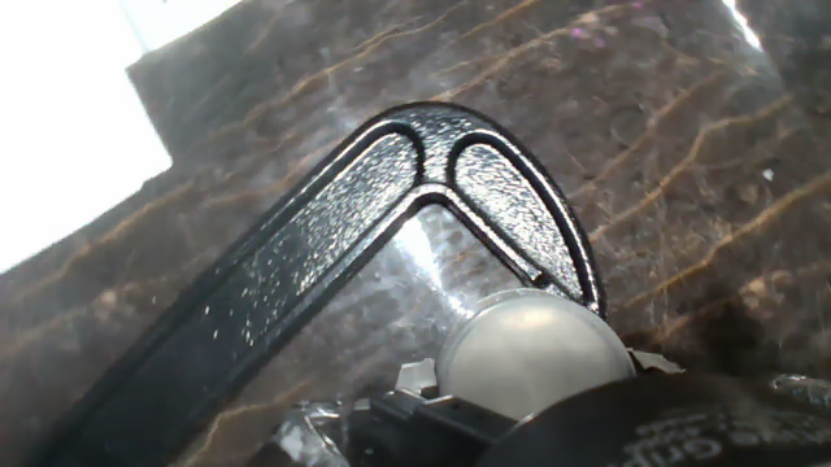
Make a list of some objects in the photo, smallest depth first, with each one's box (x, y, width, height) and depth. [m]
1. black metal bracket: [32, 102, 573, 365], 0.265 m
2. white paper sheet: [0, 0, 170, 272], 0.280 m

